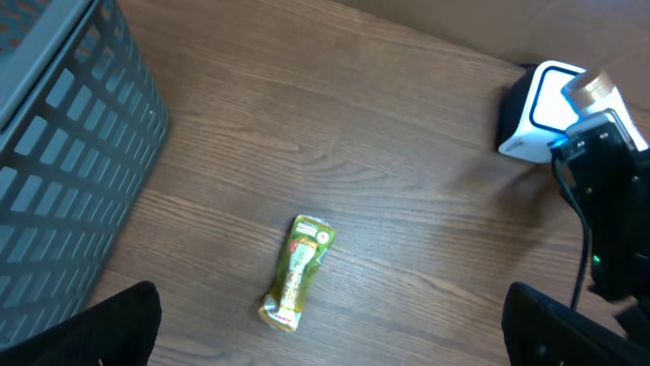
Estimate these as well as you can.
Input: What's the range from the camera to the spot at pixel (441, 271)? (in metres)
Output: It's 0.458 metres away.
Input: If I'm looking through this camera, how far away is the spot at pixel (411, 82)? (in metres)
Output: Looks like 0.517 metres.
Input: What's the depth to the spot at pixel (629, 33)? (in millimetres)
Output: About 444 millimetres from the camera.
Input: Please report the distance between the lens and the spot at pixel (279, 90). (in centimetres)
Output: Around 48.8 centimetres.
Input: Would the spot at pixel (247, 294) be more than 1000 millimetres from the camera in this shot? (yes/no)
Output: No
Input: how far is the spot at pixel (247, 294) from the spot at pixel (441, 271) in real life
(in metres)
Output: Estimated: 0.264 metres.
